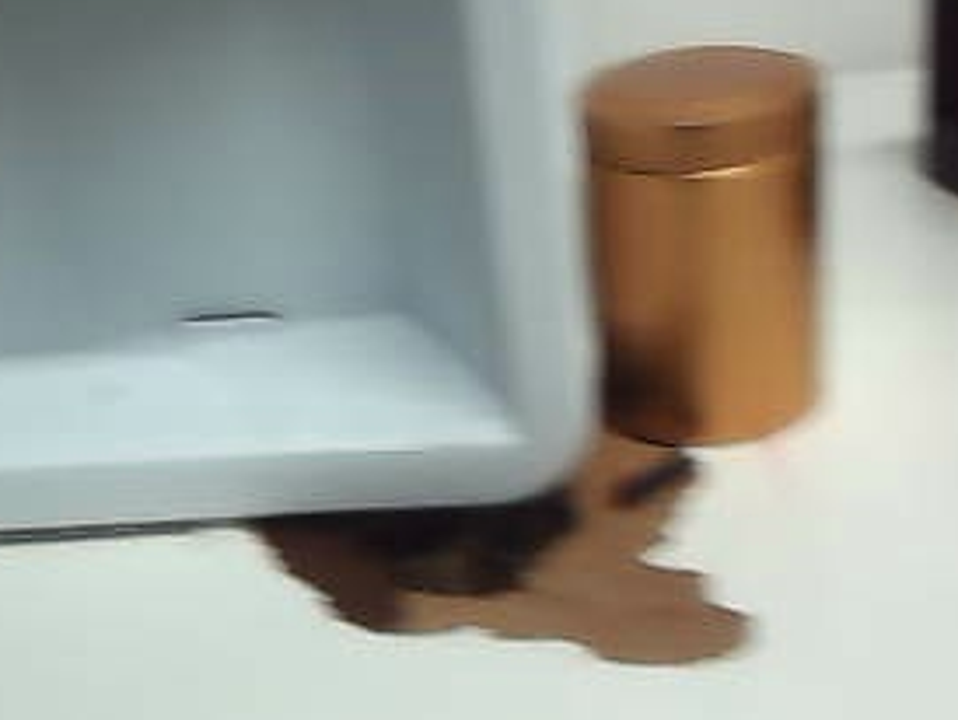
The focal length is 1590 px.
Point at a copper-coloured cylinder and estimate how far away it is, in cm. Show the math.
Location: (701, 134)
Edge pixels: (701, 50), (701, 442)
Span in pixels = 442 − 50 = 392 px
True span ≈ 7.4 cm
Distance = focal length × true span ÷ span in pixels = 1590 × 7.4 ÷ 392 = 30.0 cm
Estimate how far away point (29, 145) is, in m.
0.31
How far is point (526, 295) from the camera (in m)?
0.27
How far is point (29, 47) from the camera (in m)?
0.30
